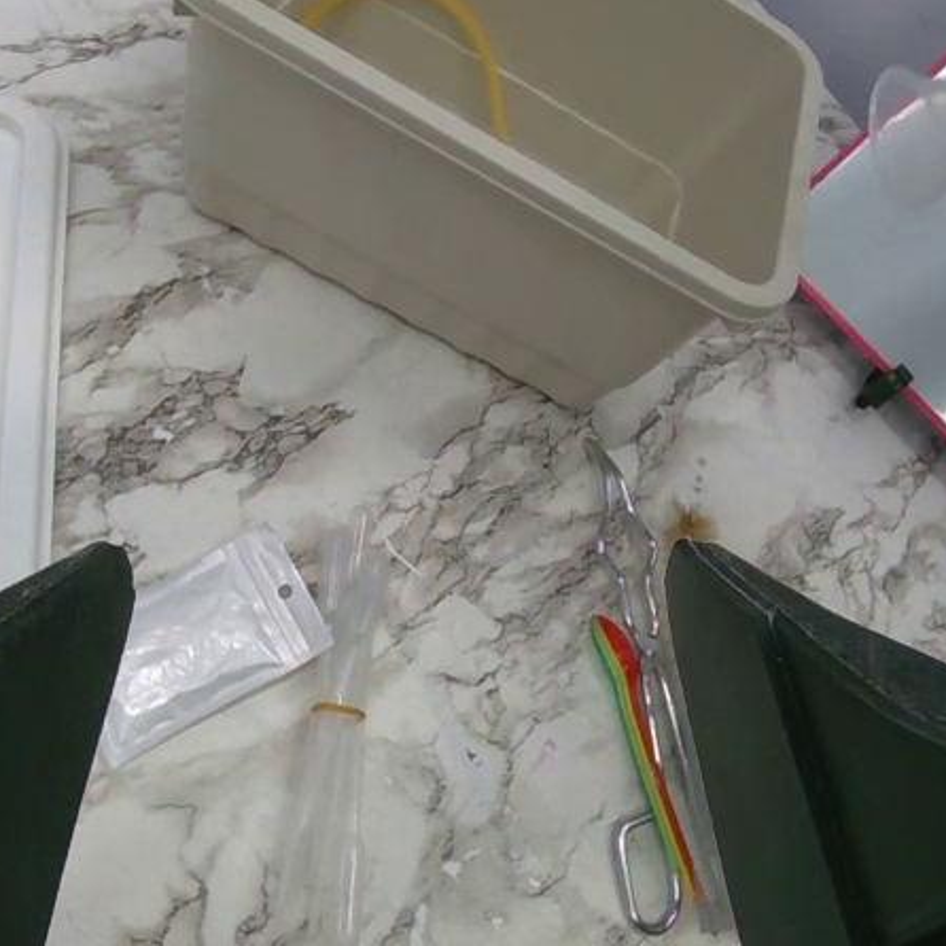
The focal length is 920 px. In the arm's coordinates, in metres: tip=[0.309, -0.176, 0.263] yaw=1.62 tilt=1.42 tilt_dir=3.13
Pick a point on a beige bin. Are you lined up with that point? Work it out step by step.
Beige bin: at (561, 247)
Where the gripper would land if it went straight down: (190, 809)
Error right in the image ≈ 0.107 m
Error up in the image ≈ 0.210 m
Image right, in the arm's axes = (cos(yaw), sin(yaw)) = (cos(1.62), sin(1.62)) = (-0.049, 0.999)
Image up, in the arm's axes = (-sin(yaw), cos(yaw)) = (-0.999, -0.049)
Move = error right × image right + error up × image up = 0.107 × (-0.049, 0.999) + 0.210 × (-0.999, -0.049) = (-0.215, 0.097) m
New position = tip + move = (0.309, -0.176) + (-0.215, 0.097) = (0.094, -0.079) m
Distance to move = √((-0.215)² + 0.097²) = 0.236 m
Lined up (within 0.02 m)? 0.236 ≥ 0.02, so no
